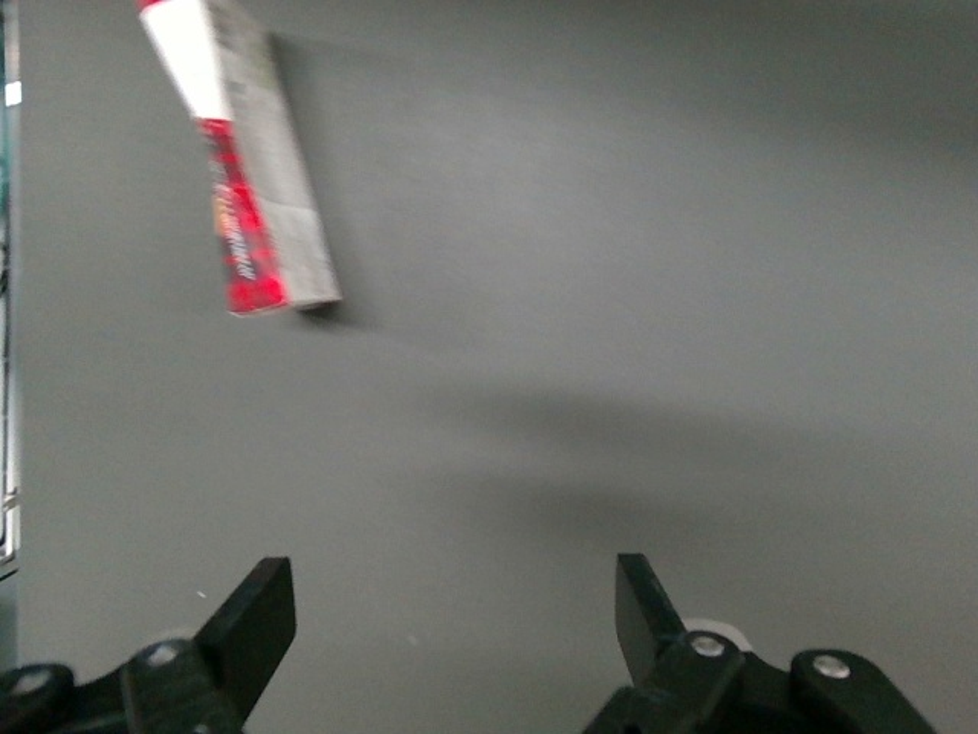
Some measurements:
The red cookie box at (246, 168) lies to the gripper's left.
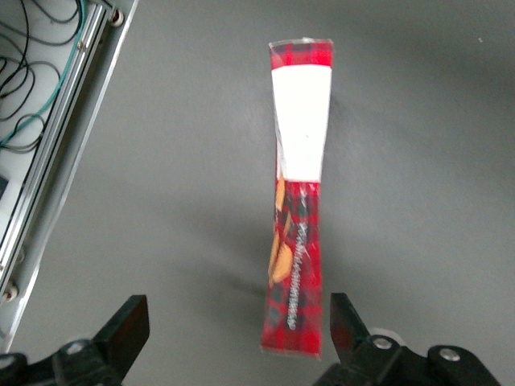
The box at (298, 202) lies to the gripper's right.
